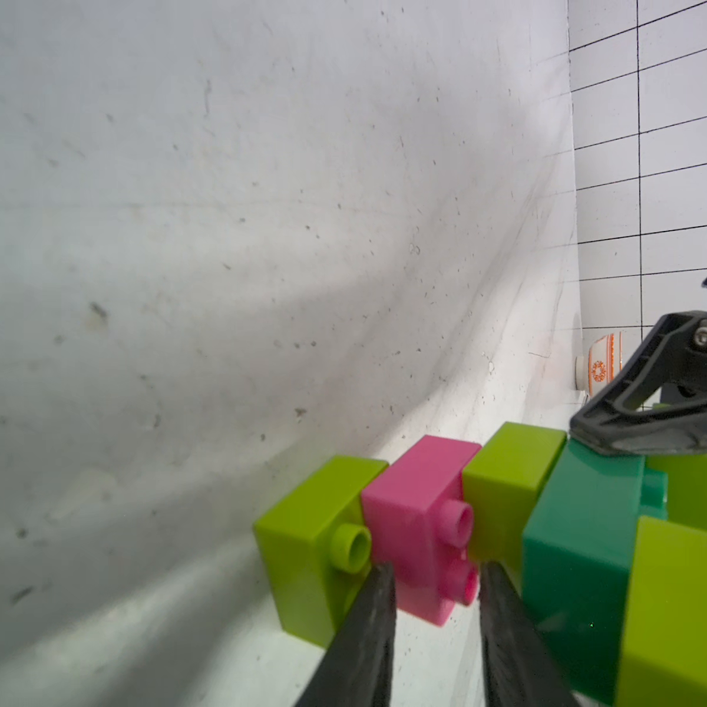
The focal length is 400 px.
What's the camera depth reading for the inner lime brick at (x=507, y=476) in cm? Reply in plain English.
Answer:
In this image, the depth of the inner lime brick at (x=507, y=476) is roughly 9.7 centimetres.
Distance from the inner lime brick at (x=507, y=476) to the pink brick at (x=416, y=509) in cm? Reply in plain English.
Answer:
Going straight from the pink brick at (x=416, y=509) to the inner lime brick at (x=507, y=476) covers 2.4 centimetres.
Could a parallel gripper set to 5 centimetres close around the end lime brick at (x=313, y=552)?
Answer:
yes
